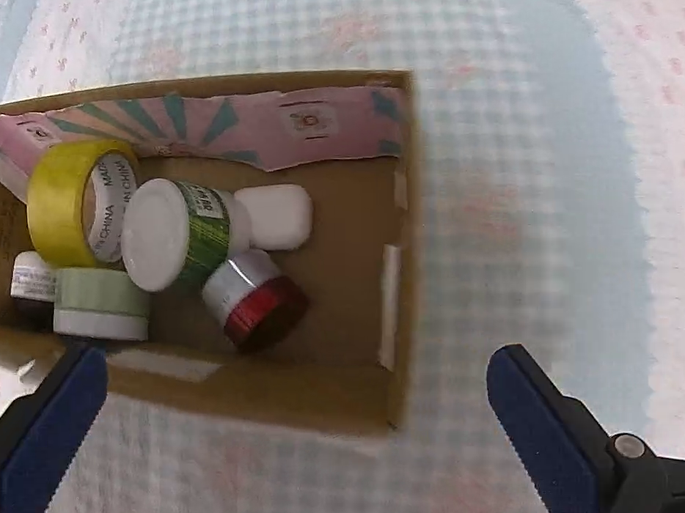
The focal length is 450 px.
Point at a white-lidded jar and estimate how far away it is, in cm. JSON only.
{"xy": [181, 227], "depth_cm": 24.8}
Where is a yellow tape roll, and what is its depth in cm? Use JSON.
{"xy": [59, 181], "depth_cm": 25.8}
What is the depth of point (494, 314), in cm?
26.0
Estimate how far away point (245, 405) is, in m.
0.188
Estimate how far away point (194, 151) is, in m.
0.311
